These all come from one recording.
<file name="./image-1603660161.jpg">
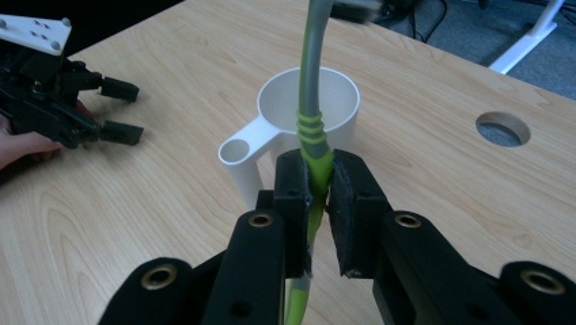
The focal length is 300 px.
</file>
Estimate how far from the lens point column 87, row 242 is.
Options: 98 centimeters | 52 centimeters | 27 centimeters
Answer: 27 centimeters
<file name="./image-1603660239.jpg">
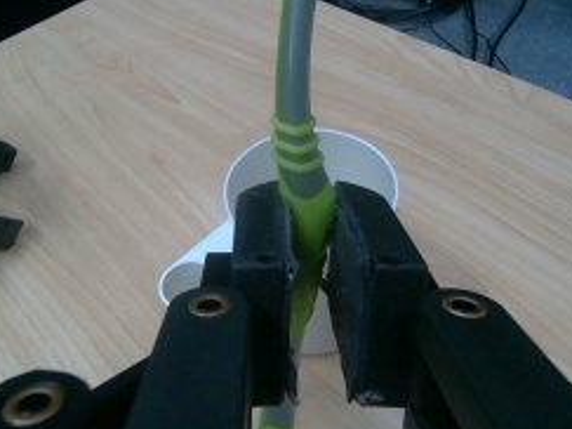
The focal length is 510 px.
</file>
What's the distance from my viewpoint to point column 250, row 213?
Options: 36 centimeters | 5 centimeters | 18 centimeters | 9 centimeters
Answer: 9 centimeters
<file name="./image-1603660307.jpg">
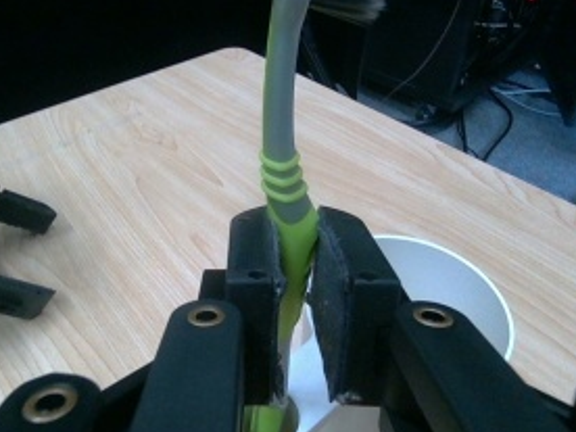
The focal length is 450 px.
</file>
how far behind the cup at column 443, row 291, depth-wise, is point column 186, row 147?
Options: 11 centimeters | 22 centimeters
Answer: 22 centimeters
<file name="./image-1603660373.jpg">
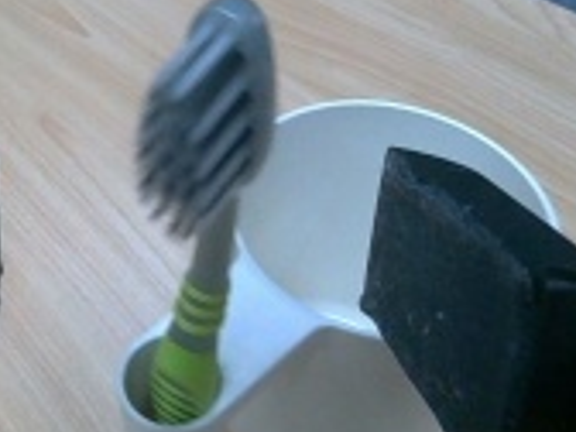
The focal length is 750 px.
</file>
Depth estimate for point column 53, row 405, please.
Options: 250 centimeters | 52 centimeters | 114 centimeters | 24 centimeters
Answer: 24 centimeters
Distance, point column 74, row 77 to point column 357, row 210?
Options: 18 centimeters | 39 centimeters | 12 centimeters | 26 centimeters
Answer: 18 centimeters
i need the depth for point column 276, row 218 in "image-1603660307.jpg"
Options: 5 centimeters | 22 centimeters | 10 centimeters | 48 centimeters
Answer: 10 centimeters
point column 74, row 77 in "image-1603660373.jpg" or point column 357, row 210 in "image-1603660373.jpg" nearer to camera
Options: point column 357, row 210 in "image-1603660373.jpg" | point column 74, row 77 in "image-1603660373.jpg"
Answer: point column 357, row 210 in "image-1603660373.jpg"
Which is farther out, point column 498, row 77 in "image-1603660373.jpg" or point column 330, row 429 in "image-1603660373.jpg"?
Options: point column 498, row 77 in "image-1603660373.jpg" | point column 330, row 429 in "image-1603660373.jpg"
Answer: point column 498, row 77 in "image-1603660373.jpg"
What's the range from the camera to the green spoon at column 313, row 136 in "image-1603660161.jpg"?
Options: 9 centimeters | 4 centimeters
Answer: 9 centimeters
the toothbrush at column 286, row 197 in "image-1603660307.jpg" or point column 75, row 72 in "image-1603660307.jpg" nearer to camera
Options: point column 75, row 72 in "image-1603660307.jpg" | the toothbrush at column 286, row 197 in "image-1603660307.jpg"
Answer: the toothbrush at column 286, row 197 in "image-1603660307.jpg"
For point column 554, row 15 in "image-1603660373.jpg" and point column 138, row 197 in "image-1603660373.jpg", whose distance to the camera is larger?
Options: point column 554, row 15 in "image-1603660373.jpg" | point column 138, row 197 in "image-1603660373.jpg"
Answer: point column 554, row 15 in "image-1603660373.jpg"
